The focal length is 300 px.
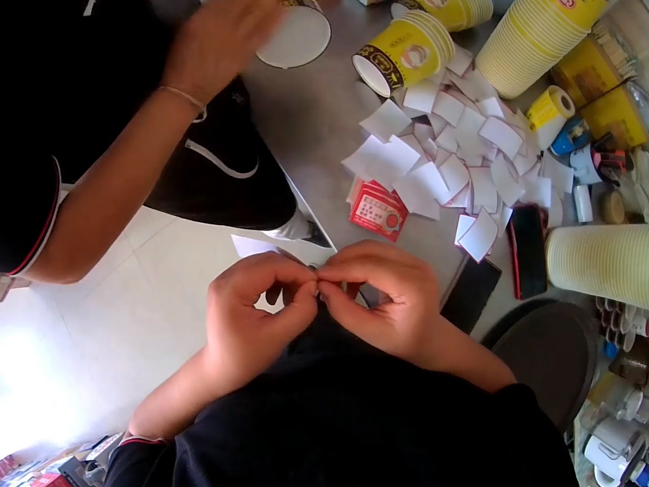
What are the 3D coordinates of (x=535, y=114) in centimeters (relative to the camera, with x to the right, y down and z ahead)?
(41.2, -24.7, 41.7)

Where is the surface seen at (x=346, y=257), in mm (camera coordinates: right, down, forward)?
(17, 10, 222)

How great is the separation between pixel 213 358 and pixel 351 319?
0.11 meters

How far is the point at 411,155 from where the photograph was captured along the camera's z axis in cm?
43.5

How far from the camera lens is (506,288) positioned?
1.489 ft

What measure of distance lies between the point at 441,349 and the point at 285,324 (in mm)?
138

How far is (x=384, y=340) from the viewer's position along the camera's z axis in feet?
0.70

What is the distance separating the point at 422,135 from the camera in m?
0.46

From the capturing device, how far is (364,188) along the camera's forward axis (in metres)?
0.45

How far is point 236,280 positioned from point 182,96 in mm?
184

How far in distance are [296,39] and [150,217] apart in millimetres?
1517

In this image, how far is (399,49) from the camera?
368 mm

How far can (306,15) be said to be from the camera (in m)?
0.24

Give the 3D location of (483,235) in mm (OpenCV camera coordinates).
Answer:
(269, -16, 449)

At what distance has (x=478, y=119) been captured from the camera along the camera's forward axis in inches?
18.24

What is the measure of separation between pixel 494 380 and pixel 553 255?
35.9 cm

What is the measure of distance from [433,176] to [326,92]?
24.3cm

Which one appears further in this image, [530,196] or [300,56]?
[530,196]

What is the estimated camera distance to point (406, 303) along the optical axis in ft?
0.66
